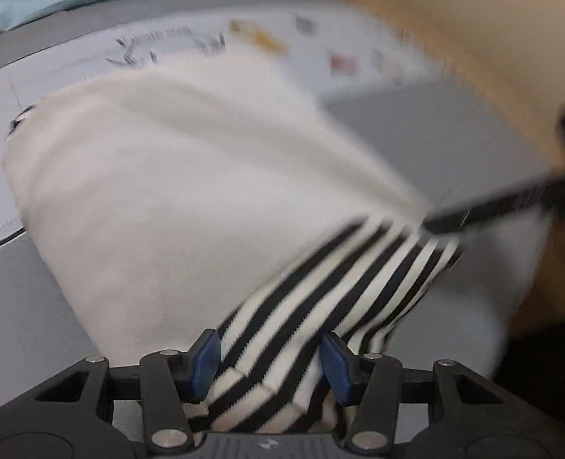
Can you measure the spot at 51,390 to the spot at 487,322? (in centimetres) 37 centimetres
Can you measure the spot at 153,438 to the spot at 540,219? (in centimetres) 65 centimetres
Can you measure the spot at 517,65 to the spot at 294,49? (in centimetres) 93 centimetres
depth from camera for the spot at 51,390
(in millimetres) 68 millimetres
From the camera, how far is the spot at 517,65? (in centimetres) 88 centimetres
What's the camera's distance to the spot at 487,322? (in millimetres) 305 millimetres
